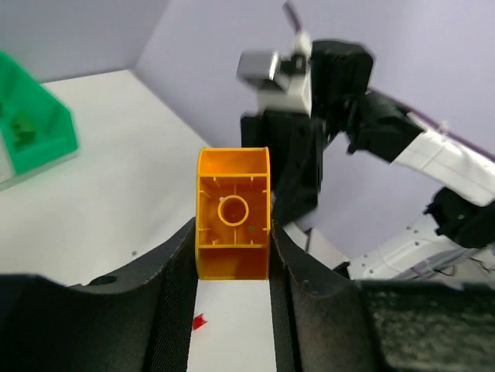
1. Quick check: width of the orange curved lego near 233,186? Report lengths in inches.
approx. 1.2 in
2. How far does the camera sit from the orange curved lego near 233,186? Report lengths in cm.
approx. 13.3 cm
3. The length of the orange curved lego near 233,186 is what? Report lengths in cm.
approx. 5.8 cm
